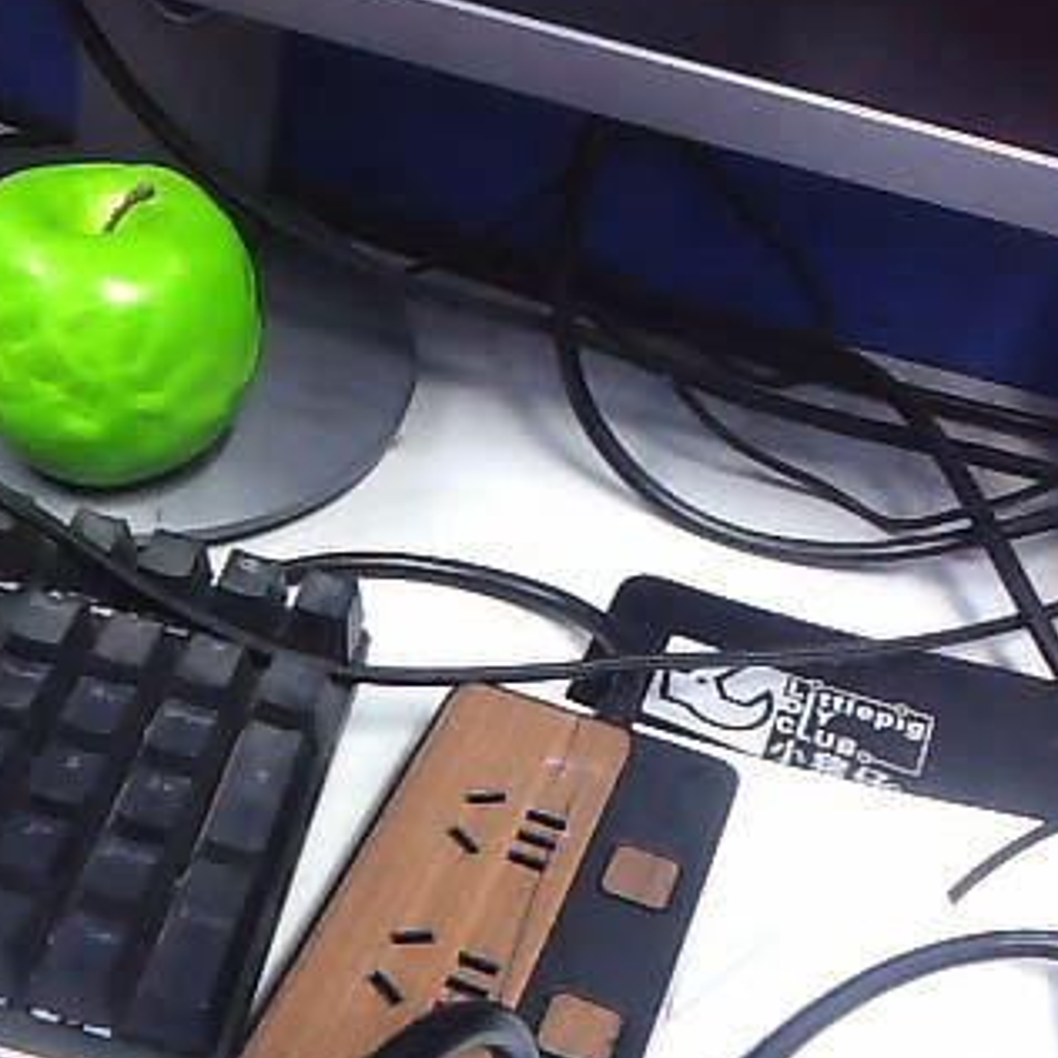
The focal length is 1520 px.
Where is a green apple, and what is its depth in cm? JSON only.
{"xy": [102, 319], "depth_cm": 36.3}
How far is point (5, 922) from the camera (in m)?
0.29
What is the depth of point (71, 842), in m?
0.30
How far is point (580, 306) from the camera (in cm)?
52.9
